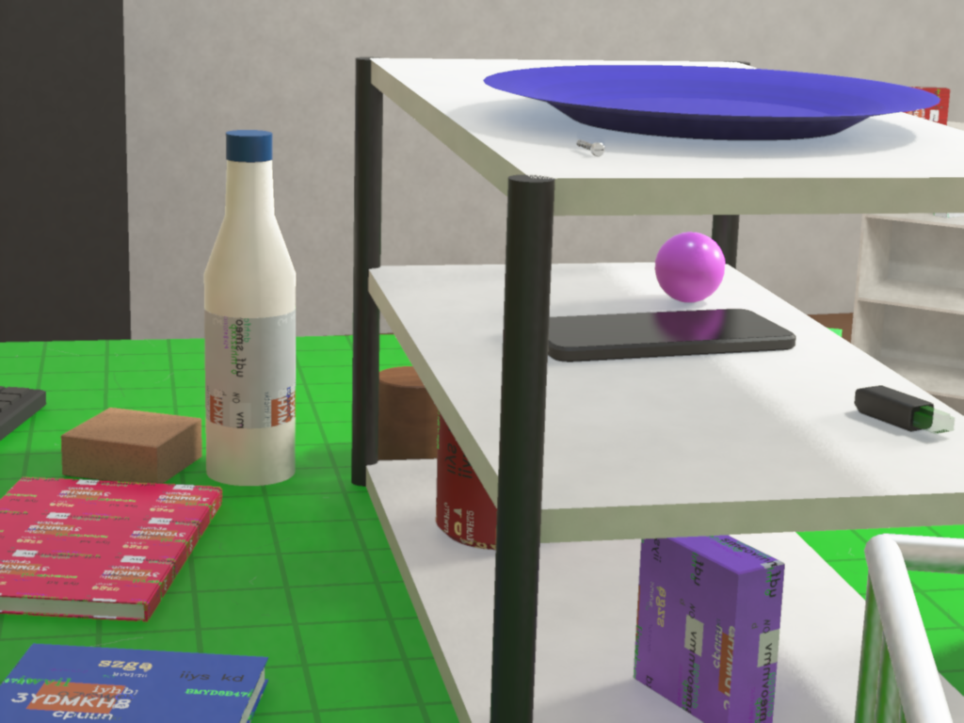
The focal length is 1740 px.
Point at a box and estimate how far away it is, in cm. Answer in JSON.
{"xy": [710, 626], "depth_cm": 80.3}
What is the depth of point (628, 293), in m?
1.082
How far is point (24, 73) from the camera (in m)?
3.703
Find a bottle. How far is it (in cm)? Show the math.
Pixel: (249, 328)
Edge pixels: (249, 130), (249, 485)
Span in the image = 485 - 130 = 355 px
Actual span ≈ 23.4 cm
Distance = focal length * actual span / span in the image = 1740 * 23.4 / 355 = 114.7 cm
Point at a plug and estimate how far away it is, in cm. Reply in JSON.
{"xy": [902, 409], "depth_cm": 81.7}
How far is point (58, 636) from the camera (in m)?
0.922
